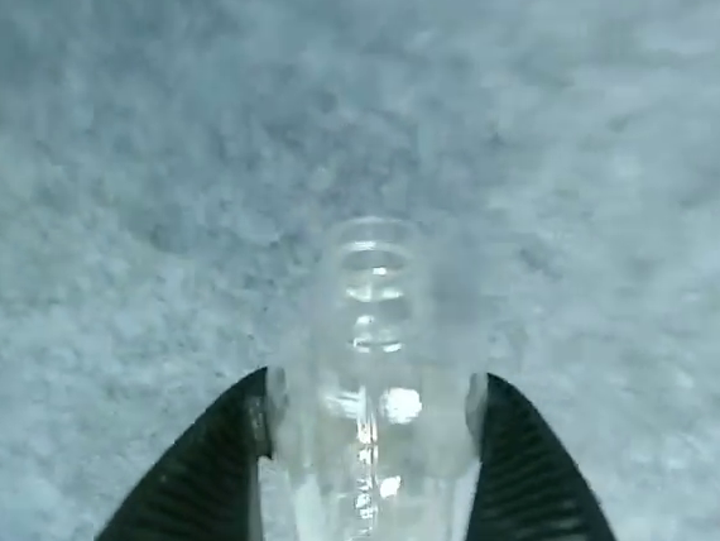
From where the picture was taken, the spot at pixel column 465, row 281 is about 12cm away.
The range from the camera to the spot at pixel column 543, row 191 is 11cm.
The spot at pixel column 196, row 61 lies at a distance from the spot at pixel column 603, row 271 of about 9cm.
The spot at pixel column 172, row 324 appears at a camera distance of 14cm.
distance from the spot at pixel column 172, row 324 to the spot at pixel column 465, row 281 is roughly 7cm
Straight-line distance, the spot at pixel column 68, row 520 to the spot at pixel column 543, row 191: 19cm.
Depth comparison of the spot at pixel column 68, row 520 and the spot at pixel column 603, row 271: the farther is the spot at pixel column 68, row 520.
